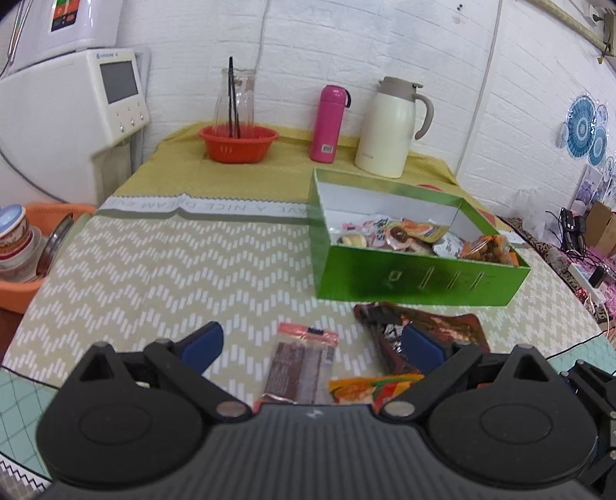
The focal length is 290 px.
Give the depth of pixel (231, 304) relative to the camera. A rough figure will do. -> About 27 cm.
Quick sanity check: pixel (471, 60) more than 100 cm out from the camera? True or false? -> False.
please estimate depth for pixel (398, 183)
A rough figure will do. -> About 45 cm.
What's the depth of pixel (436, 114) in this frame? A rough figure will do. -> About 73 cm.
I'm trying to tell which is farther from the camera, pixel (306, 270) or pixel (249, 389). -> Pixel (306, 270).
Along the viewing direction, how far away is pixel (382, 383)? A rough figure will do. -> About 19 cm.
